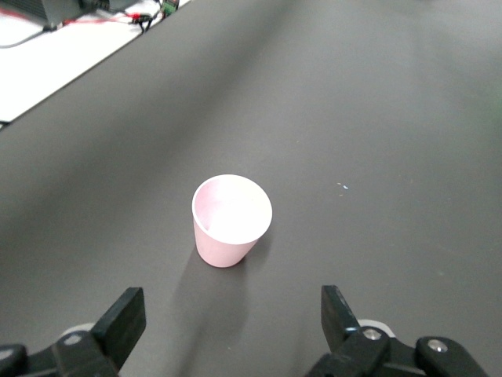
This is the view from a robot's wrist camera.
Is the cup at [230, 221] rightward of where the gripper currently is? No
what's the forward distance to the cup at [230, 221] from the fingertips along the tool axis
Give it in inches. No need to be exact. 7
